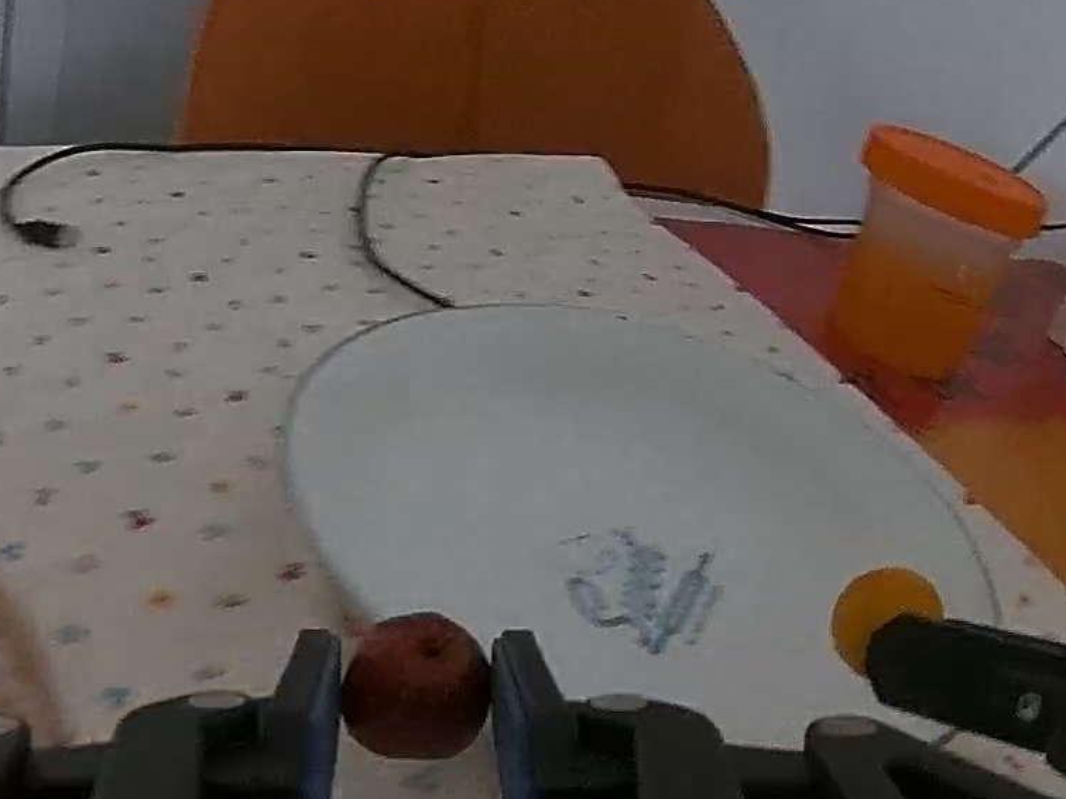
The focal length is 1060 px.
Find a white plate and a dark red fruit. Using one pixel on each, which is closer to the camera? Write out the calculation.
White plate: at (506, 436), depth ≈ 33.9 cm
Dark red fruit: at (417, 685), depth ≈ 13.8 cm
Compare the depths: 13.8 < 33.9
Answer: dark red fruit
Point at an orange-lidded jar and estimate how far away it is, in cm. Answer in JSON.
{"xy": [931, 253], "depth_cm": 47.0}
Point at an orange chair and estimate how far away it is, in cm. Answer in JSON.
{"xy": [476, 28], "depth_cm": 79.1}
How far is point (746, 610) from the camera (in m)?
0.300
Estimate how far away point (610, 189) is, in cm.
61.2
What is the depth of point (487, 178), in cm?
57.7
